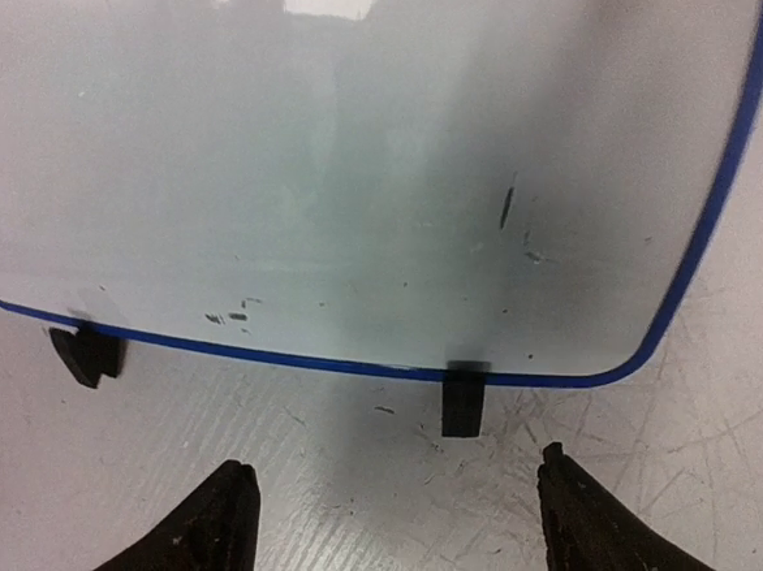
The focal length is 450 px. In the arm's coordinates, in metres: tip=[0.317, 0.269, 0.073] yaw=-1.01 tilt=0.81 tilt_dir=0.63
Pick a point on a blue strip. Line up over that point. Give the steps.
Blue strip: at (751, 83)
Spot straight below the gripper: (414, 455)
Error right in the picture ≈ 0.077 m
Error up in the picture ≈ 0.074 m
Picture right, in the arm's axes = (cos(yaw), sin(yaw)) = (cos(-1.01), sin(-1.01)) = (0.532, -0.847)
Picture up, in the arm's axes = (-sin(yaw), cos(yaw)) = (0.847, 0.532)
Move = error right × picture right + error up × picture up = 0.077 × (0.532, -0.847) + 0.074 × (0.847, 0.532) = (0.104, -0.026) m
New position = tip + move = (0.317, 0.269) + (0.104, -0.026) = (0.421, 0.243) m
Length of the move = √(0.104² + (-0.026)²) = 0.107 m
Lined up already (within 0.02 m)? 0.107 ≥ 0.02, so no
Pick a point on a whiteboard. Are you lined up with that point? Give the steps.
Whiteboard: at (365, 160)
Spot straight below the gripper: (414, 455)
Error right in the picture ≈ -0.006 m
Error up in the picture ≈ 0.069 m
Picture right, in the arm's axes = (cos(yaw), sin(yaw)) = (cos(-1.01), sin(-1.01)) = (0.532, -0.847)
Picture up, in the arm's axes = (-sin(yaw), cos(yaw)) = (0.847, 0.532)
Move = error right × picture right + error up × picture up = -0.006 × (0.532, -0.847) + 0.069 × (0.847, 0.532) = (0.055, 0.042) m
New position = tip + move = (0.317, 0.269) + (0.055, 0.042) = (0.372, 0.311) m
Length of the move = √(0.055² + 0.042²) = 0.069 m
Lined up (within 0.02 m)? 0.069 ≥ 0.02, so no
